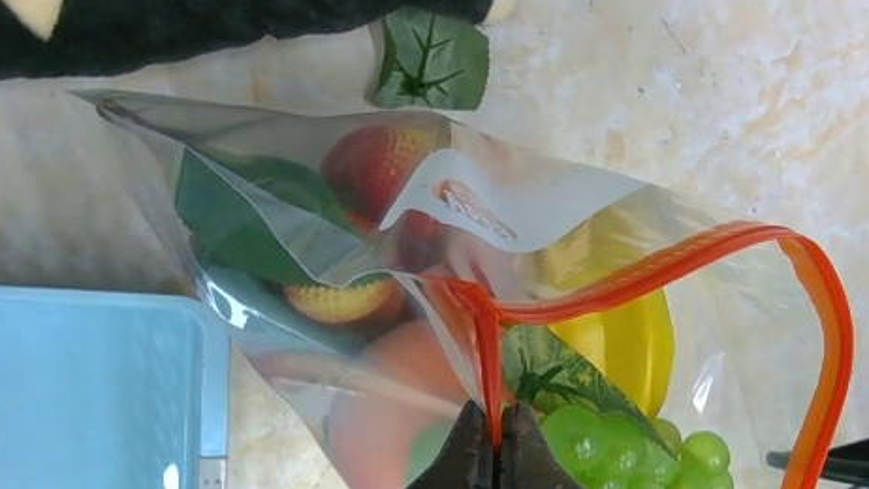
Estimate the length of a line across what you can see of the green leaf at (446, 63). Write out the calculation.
Real span ≈ 5.5 cm
Opposite edges: (383, 56), (488, 69)
Span in the image = √((488 − 383)² + (69 − 56)²) = 106 px
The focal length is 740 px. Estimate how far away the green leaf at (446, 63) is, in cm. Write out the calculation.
Depth = focal length × real span ÷ span in the image = 740 × 5.5 ÷ 106 = 38.4 cm
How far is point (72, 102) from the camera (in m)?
0.337
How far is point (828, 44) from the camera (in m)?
0.475
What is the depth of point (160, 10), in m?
0.282
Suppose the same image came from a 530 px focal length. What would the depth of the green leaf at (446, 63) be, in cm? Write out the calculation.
Depth = focal length × real span ÷ span in the image = 530 × 5.5 ÷ 106 = 27.5 cm
